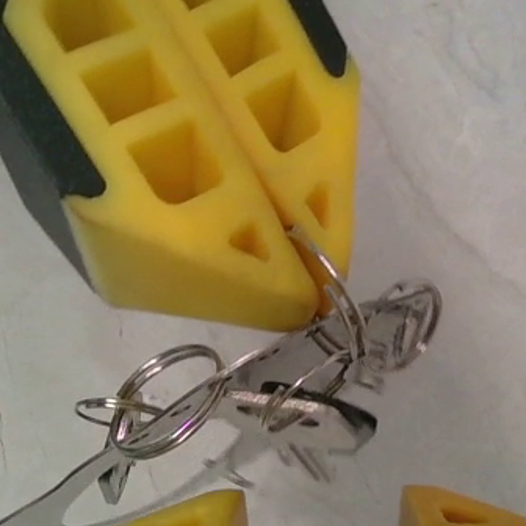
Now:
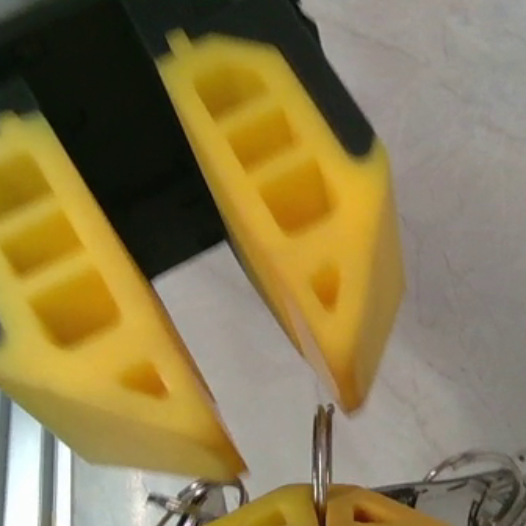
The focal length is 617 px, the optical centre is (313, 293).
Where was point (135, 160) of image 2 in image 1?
moved
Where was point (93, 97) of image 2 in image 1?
moved
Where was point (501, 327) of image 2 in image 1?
hidden
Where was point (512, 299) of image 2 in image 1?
hidden
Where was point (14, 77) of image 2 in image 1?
moved
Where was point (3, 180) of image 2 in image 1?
moved
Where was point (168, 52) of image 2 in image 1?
moved
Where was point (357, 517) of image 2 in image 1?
on the gripper
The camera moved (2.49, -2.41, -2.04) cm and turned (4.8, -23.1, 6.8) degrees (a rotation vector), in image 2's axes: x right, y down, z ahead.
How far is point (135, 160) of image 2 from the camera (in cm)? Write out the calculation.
Same point in image 1: it moved, so can't triangulate
Depth ~ 13.6 cm
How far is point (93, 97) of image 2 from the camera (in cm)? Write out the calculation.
Same point in image 1: it moved, so can't triangulate
Depth ~ 12.2 cm
